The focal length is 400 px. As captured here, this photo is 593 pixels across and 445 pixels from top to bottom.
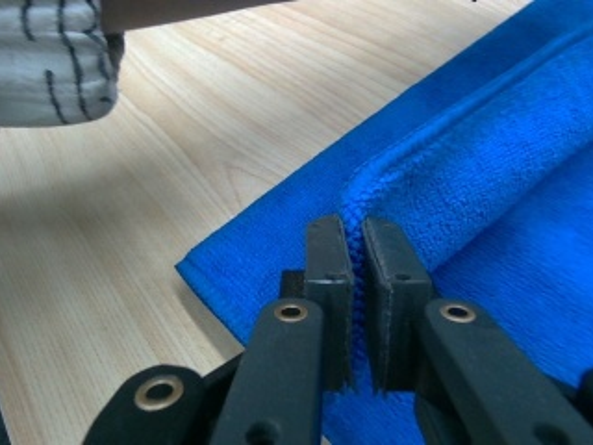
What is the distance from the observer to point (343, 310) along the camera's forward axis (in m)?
0.077

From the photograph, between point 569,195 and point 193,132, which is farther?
point 193,132

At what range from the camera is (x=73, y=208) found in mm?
209

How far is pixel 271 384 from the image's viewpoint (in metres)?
0.055

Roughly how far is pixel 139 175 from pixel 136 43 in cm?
14.7

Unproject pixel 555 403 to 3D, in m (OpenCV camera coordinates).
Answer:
(0.032, 0.023, 0.049)

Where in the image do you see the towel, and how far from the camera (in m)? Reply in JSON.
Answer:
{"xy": [569, 186], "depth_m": 0.166}

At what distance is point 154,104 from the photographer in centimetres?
25.4

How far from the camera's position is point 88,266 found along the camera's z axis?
0.606 feet

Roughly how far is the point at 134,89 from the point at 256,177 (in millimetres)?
126

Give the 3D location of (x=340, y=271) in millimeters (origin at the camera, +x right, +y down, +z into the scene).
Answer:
(9, 10, 79)

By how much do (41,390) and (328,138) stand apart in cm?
16.6

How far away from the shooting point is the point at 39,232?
20.2cm

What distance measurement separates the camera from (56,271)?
0.609 ft

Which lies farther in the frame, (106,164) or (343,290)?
(106,164)

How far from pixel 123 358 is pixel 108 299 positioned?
0.096 ft

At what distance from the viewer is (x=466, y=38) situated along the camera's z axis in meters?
0.251

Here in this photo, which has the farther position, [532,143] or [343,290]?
[532,143]
